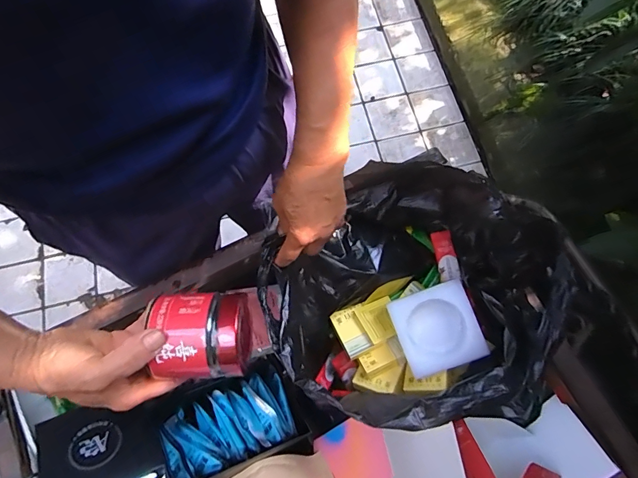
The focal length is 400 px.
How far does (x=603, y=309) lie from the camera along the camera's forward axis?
1.680ft

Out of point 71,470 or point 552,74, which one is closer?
point 71,470

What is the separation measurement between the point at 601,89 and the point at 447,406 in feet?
4.222

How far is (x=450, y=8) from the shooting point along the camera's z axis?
1478mm

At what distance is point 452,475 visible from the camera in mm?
455

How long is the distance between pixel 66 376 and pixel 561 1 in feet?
5.384

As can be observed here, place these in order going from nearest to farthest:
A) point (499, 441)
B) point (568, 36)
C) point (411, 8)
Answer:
point (499, 441)
point (568, 36)
point (411, 8)

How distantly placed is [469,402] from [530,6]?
1.454 metres

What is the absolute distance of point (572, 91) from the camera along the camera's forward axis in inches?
49.18

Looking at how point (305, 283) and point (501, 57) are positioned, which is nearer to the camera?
point (305, 283)

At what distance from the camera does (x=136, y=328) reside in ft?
1.299

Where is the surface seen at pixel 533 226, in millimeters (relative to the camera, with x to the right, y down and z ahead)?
(241, -14, 451)

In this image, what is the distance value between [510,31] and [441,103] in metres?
0.327

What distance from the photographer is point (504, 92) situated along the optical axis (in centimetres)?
135.4

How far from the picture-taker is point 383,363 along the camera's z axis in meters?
0.546

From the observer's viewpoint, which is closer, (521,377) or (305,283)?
(521,377)

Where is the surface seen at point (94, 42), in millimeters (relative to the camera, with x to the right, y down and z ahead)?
(-118, -104, 211)

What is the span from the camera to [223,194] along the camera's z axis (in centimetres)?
41.2

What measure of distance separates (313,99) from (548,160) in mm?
1412

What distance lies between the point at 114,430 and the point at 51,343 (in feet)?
0.515

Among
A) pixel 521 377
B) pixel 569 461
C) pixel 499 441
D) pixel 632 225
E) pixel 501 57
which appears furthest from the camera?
pixel 501 57

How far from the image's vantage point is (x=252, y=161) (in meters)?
0.414

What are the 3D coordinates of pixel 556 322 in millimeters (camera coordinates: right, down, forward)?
(239, 84, 403)
